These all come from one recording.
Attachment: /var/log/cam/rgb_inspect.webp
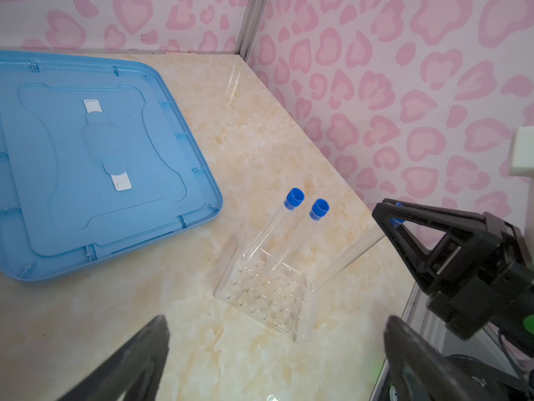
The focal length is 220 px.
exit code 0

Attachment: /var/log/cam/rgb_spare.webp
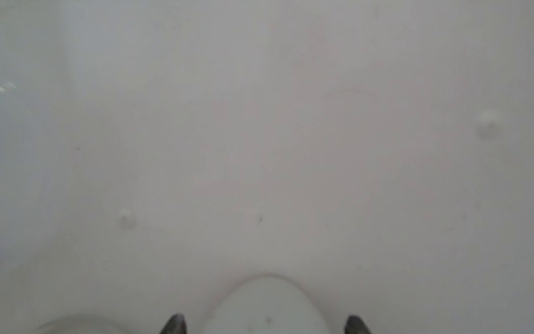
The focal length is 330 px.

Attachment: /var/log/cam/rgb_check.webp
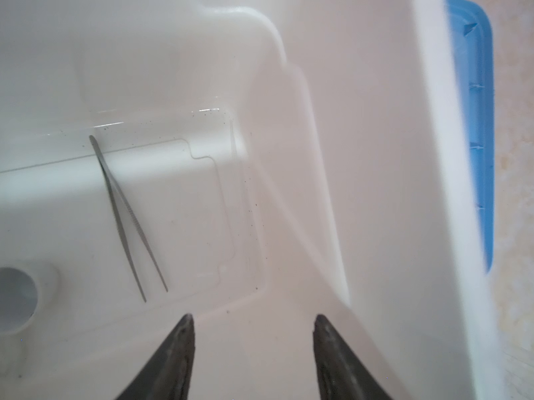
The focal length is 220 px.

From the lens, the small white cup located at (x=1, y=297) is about 14.4 centimetres away.
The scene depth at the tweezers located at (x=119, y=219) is 18.7 centimetres.
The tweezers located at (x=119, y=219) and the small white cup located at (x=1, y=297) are 8.5 centimetres apart.
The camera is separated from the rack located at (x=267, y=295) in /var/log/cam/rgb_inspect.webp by 32.8 centimetres.
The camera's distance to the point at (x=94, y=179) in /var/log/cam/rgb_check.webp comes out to 18.2 centimetres.
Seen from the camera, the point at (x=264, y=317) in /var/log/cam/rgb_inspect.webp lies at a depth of 31.2 centimetres.
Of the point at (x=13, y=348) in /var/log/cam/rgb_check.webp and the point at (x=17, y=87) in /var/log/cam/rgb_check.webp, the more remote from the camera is the point at (x=13, y=348) in /var/log/cam/rgb_check.webp.
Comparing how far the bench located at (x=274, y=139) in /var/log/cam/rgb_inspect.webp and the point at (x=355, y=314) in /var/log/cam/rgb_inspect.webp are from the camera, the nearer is the point at (x=355, y=314) in /var/log/cam/rgb_inspect.webp.
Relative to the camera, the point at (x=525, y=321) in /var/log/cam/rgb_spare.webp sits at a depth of 10.7 centimetres.
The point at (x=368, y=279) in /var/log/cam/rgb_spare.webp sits 10.9 centimetres from the camera.
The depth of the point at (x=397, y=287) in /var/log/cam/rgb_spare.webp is 10.9 centimetres.
